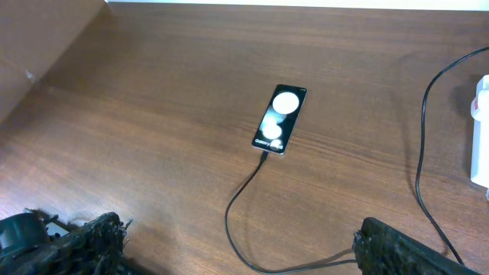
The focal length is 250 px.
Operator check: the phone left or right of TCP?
Right

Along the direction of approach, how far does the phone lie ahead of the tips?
About 16.0 inches

